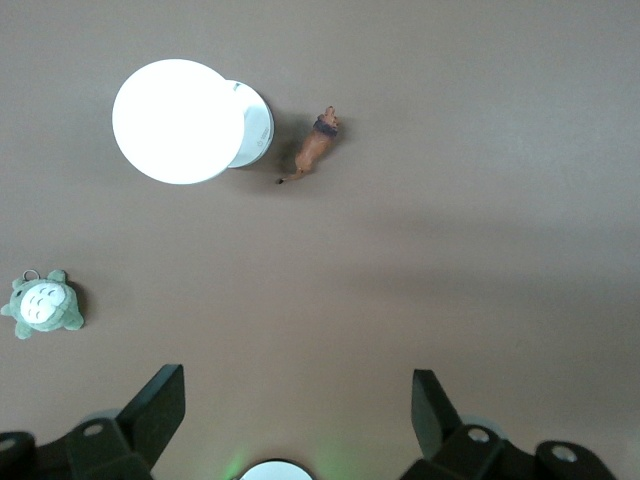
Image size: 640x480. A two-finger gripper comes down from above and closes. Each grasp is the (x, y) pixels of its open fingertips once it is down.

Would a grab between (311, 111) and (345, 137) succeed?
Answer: Yes

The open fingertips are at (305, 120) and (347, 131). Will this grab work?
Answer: Yes

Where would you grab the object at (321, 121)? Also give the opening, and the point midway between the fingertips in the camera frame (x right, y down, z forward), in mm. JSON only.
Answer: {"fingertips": [[301, 131], [334, 152]], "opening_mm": 52, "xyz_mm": [-7, -141, 535]}

